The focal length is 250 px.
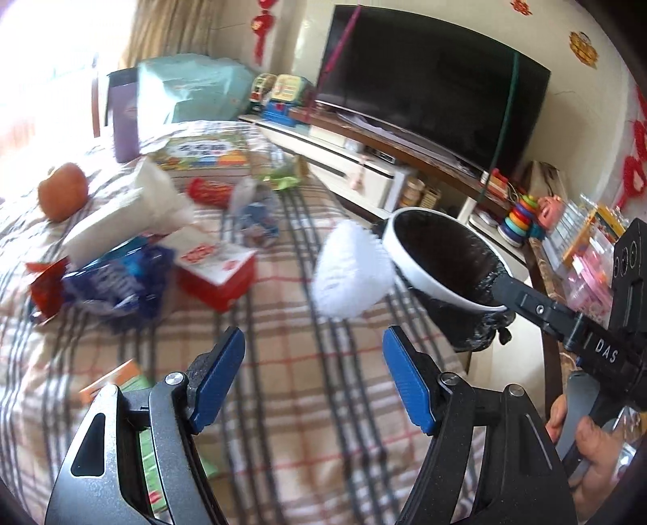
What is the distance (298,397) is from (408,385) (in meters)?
0.104

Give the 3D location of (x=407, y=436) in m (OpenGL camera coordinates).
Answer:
(0.070, -0.125, -0.141)

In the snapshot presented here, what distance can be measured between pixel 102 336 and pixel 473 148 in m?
1.378

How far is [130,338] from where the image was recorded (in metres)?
0.148

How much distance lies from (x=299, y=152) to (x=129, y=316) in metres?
1.378

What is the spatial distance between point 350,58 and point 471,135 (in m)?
0.799

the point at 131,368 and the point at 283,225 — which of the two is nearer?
the point at 131,368

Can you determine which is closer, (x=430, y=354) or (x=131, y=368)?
(x=131, y=368)

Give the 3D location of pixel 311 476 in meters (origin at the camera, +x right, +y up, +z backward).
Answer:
(0.000, -0.130, -0.113)

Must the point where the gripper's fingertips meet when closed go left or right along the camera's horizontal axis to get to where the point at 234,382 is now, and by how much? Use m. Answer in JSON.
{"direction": "left", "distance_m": 0.052}

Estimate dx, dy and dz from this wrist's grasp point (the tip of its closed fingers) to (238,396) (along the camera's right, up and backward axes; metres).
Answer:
(-0.048, -0.052, -0.013)

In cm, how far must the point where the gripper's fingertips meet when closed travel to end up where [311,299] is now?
8.7

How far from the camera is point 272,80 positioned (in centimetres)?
133.9

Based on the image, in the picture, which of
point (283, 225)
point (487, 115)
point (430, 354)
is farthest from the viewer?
point (487, 115)

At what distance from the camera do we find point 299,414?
14.6cm

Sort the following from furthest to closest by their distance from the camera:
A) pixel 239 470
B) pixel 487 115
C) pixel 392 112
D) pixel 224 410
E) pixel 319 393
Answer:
pixel 392 112, pixel 487 115, pixel 319 393, pixel 224 410, pixel 239 470

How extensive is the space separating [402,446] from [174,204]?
292mm

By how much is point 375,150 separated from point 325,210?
1.104m

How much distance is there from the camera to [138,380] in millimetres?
109

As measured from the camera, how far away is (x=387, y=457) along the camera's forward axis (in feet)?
0.421

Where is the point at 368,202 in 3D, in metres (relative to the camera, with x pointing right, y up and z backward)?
(0.293, 0.321, -1.220)

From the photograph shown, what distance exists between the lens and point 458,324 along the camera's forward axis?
218 millimetres

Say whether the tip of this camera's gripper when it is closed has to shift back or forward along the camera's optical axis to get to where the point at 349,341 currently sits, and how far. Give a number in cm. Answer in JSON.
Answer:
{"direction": "forward", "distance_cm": 6.2}

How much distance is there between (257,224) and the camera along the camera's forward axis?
23.3 cm

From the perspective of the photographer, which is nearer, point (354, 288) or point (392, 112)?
point (354, 288)

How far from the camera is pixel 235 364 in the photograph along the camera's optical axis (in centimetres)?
9.6

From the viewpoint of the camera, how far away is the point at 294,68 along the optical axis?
56.50 inches
